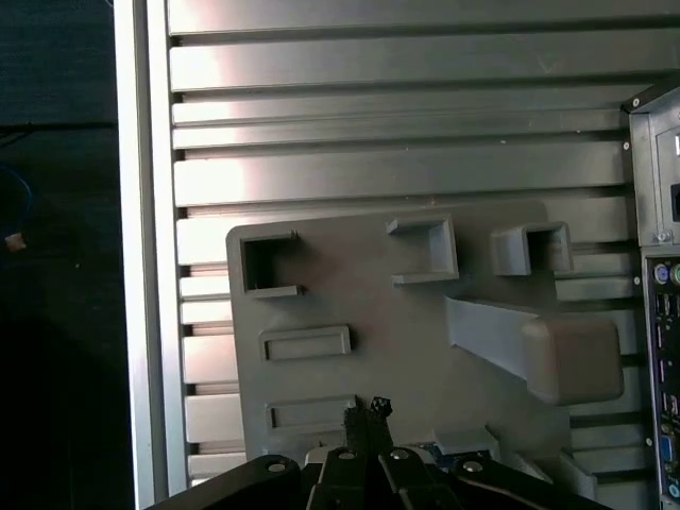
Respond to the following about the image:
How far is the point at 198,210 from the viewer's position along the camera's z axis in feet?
0.944

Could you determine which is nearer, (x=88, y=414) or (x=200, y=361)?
(x=200, y=361)

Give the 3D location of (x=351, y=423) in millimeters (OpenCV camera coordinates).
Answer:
(5, 59, 151)

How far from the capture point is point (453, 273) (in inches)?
9.48

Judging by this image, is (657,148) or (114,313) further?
(114,313)

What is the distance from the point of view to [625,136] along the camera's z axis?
29.2 centimetres

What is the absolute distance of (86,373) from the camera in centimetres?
110.2

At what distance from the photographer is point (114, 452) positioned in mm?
1092

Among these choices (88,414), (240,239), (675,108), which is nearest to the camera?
(240,239)

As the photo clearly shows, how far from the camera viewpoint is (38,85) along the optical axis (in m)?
1.144

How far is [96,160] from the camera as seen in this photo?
3.681 ft

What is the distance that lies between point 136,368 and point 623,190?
35.7cm

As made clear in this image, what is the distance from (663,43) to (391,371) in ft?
0.980

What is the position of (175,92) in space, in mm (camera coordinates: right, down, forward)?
(-112, -116, 289)

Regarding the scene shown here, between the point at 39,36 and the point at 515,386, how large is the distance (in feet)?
4.805

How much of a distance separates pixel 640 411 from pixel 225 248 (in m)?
0.306

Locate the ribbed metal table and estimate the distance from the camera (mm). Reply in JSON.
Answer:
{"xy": [404, 128], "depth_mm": 290}

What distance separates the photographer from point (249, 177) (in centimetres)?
28.7
